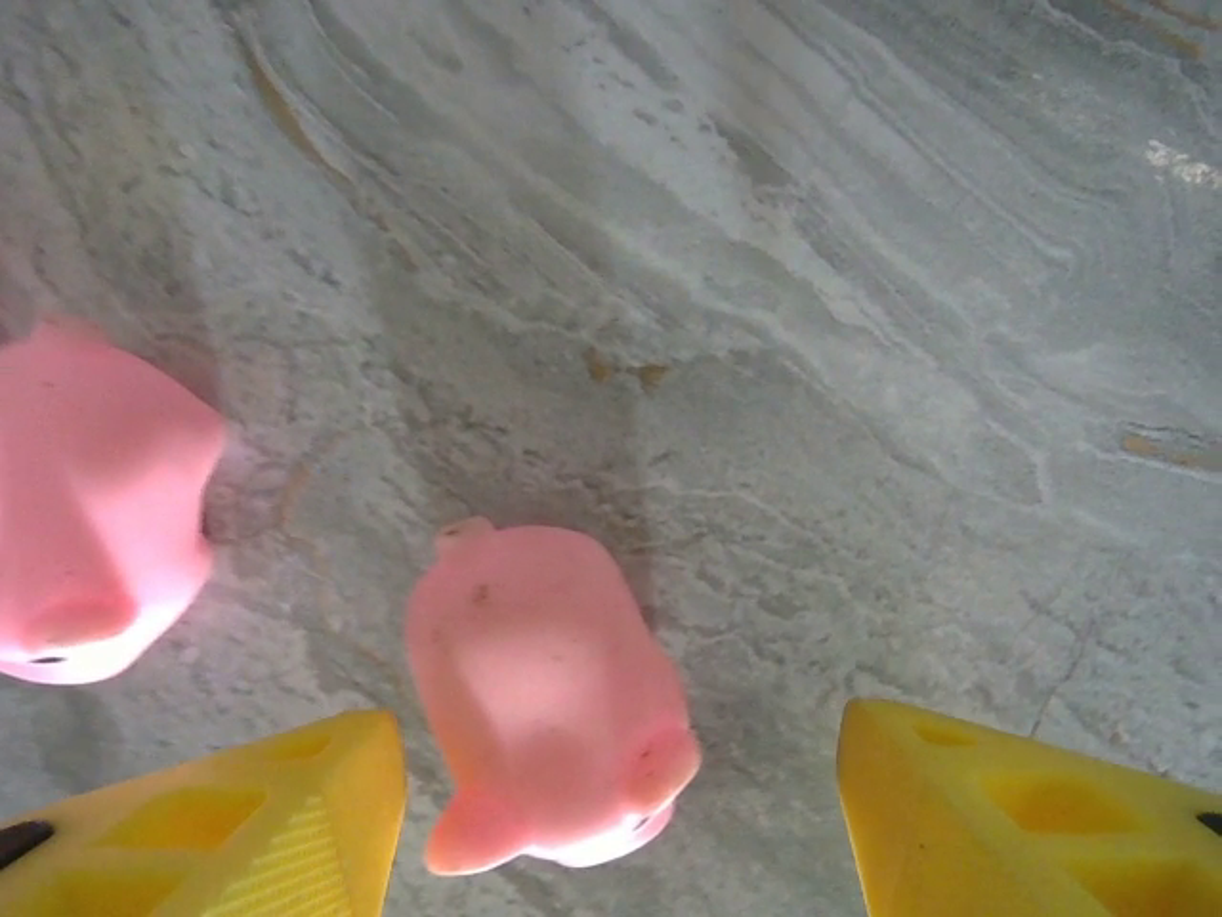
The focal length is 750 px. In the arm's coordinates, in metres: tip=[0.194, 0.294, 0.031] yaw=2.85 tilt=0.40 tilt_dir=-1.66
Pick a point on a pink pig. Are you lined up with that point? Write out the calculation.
Pink pig: pixel (548, 688)
Where the gripper would land: (622, 741)
Error right in the image ≈ -0.009 m
Error up in the image ≈ 0.007 m
Image right, in the arm's axes = (cos(yaw), sin(yaw)) = (cos(2.85), sin(2.85)) = (-0.958, 0.287)
Image up, in the arm's axes = (-sin(yaw), cos(yaw)) = (-0.287, -0.958)
Move = error right · image right + error up · image up = -0.009 · (-0.958, 0.287) + 0.007 · (-0.287, -0.958) = (0.007, -0.009) m
Target = tip + move = (0.194, 0.294) + (0.007, -0.009) = (0.201, 0.285) m
Distance to move = √(0.007² + (-0.009)²) = 0.011 m
Lined up (within 0.02 m)? 0.011 < 0.02, so yes
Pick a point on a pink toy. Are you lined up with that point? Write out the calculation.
Pink toy: pixel (107, 447)
Where the gripper would land: (622, 741)
Error right in the image ≈ -0.059 m
Error up in the image ≈ 0.038 m
Image right, in the arm's axes = (cos(yaw), sin(yaw)) = (cos(2.85), sin(2.85)) = (-0.958, 0.287)
Image up, in the arm's axes = (-sin(yaw), cos(yaw)) = (-0.287, -0.958)
Move = error right · image right + error up · image up = -0.059 · (-0.958, 0.287) + 0.038 · (-0.287, -0.958) = (0.046, -0.053) m
Target = tip + move = (0.194, 0.294) + (0.046, -0.053) = (0.240, 0.241) m
Distance to move = √(0.046² + (-0.053)²) = 0.070 m
Lined up (within 0.02 m)? 0.070 ≥ 0.02, so no
